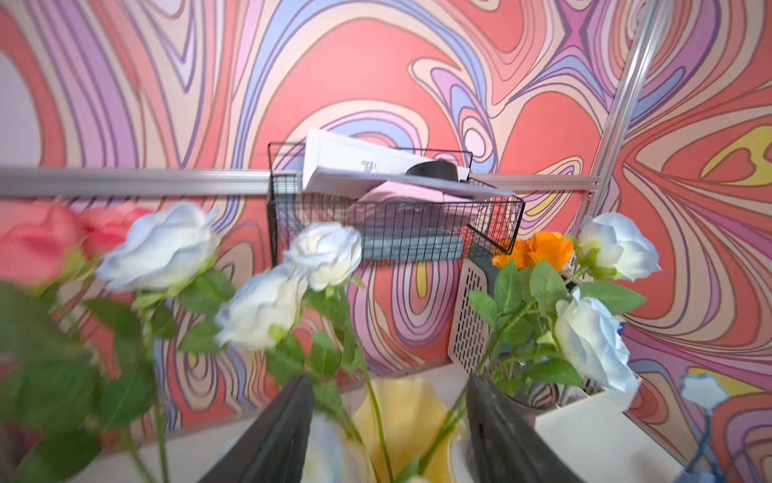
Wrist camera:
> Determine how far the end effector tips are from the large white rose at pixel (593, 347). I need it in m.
roughly 0.247 metres
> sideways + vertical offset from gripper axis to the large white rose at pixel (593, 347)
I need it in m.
right by 0.190 metres, then down by 0.108 metres
